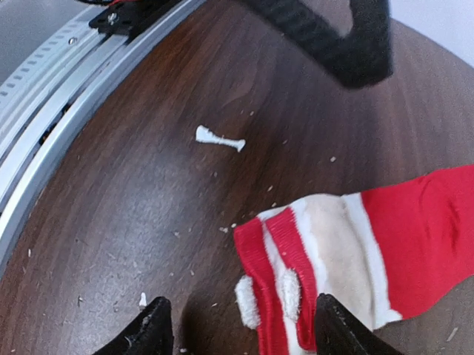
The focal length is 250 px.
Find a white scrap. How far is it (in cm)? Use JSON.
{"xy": [204, 136], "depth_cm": 15.4}
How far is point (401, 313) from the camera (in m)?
0.105
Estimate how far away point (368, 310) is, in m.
0.101
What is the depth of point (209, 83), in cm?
17.6
